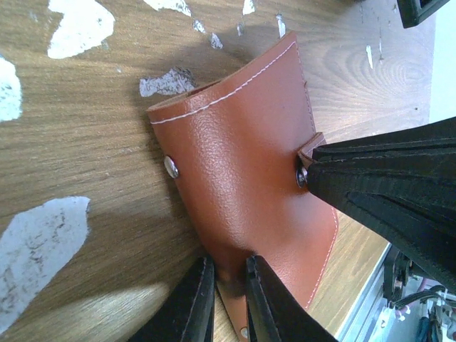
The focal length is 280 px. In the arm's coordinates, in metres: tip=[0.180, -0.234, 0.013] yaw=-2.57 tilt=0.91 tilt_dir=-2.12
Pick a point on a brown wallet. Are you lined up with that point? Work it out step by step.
Brown wallet: pixel (233, 137)
Where the gripper would land if lowered vertically: (229, 274)
Gap right in the image ~ -0.006 m
Gap up in the image ~ 0.046 m
Image right, in the arm's axes = (cos(yaw), sin(yaw)) = (cos(-2.57), sin(-2.57)) = (-0.841, -0.541)
Image up, in the arm's axes = (-sin(yaw), cos(yaw)) = (0.541, -0.841)
Move = gap right * image right + gap up * image up = -0.006 * (-0.841, -0.541) + 0.046 * (0.541, -0.841) = (0.030, -0.035) m
Goal = tip + move = (0.180, -0.234) + (0.030, -0.035) = (0.210, -0.269) m
Distance to move = sqrt(0.030**2 + (-0.035)**2) = 0.046 m
Lined up (within 0.02 m)? 0.046 >= 0.02, so no
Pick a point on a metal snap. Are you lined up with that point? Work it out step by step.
Metal snap: pixel (169, 167)
Where the gripper would land if lowered vertically: (229, 274)
Gap right in the image ~ -0.022 m
Gap up in the image ~ 0.038 m
Image right, in the arm's axes = (cos(yaw), sin(yaw)) = (cos(-2.57), sin(-2.57)) = (-0.841, -0.541)
Image up, in the arm's axes = (-sin(yaw), cos(yaw)) = (0.541, -0.841)
Move = gap right * image right + gap up * image up = -0.022 * (-0.841, -0.541) + 0.038 * (0.541, -0.841) = (0.039, -0.020) m
Goal = tip + move = (0.180, -0.234) + (0.039, -0.020) = (0.219, -0.254) m
Distance to move = sqrt(0.039**2 + (-0.020)**2) = 0.044 m
Lined up (within 0.02 m)? 0.044 >= 0.02, so no
